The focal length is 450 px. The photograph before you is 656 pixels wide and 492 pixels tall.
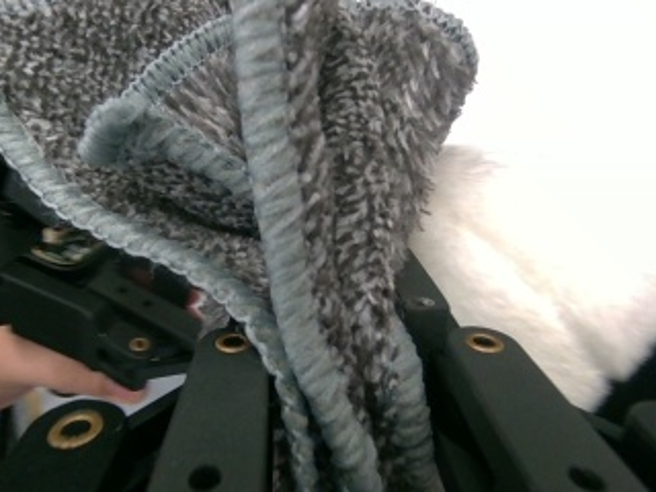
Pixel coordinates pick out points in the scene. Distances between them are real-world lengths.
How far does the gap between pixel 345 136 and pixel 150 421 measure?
0.055 meters

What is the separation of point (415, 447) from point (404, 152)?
51 mm

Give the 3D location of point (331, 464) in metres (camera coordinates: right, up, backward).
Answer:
(0.000, -0.034, -0.070)

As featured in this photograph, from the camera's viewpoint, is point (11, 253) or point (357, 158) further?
point (11, 253)

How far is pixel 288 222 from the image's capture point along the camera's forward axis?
68 millimetres

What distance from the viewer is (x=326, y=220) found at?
0.234 feet

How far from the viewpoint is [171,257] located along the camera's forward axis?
75mm

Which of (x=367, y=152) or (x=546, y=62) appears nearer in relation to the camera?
(x=367, y=152)

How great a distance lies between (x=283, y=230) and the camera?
0.068 meters

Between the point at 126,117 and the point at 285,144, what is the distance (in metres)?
0.028

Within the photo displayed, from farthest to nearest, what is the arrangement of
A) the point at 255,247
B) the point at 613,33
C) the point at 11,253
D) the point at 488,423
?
the point at 613,33
the point at 11,253
the point at 255,247
the point at 488,423

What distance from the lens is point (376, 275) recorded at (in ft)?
0.245

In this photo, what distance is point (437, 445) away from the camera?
73 mm

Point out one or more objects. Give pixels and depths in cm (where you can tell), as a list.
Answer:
- shaggy grey cloth (314, 154): 6.9 cm
- plush (527, 267)

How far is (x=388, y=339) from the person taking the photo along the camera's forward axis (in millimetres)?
73

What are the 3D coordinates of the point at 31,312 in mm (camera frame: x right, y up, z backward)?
(-97, -22, -139)

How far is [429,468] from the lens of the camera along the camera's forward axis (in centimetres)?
7.3
